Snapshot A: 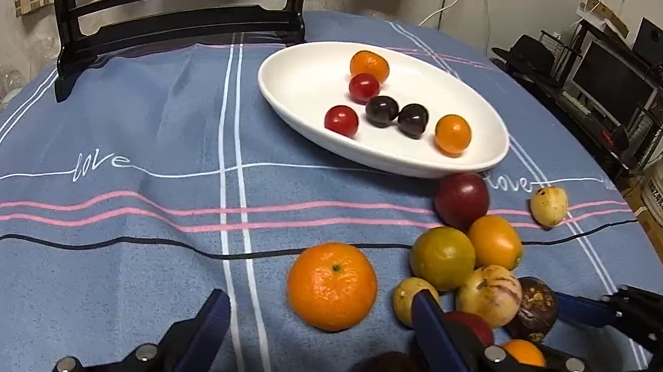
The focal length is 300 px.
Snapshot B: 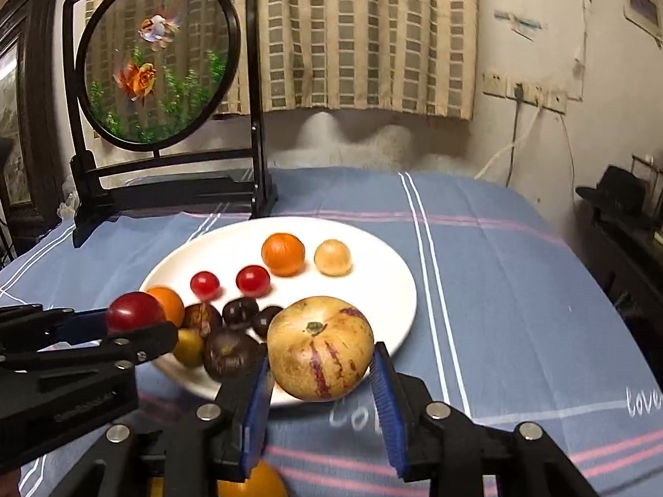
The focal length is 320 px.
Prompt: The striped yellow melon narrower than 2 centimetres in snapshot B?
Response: Nope.

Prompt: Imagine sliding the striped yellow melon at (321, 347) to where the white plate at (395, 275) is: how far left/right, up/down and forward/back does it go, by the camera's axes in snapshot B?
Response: Right by 6.7 centimetres / up by 2.0 centimetres / forward by 19.0 centimetres.

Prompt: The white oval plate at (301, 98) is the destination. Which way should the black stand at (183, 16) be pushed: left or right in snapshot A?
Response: Right.

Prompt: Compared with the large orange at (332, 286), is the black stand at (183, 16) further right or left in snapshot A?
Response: Left.

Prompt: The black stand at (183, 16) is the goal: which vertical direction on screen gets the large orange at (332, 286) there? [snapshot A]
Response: Up.

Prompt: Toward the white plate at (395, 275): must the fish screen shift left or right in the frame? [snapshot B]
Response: Right.

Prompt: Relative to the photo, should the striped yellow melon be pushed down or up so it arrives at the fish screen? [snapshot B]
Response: Up.

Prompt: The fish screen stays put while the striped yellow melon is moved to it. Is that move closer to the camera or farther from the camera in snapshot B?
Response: Farther.

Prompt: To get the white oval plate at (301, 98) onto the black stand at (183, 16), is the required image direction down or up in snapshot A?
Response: Up.

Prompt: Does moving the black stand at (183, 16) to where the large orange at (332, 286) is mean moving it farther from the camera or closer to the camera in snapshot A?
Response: Closer.

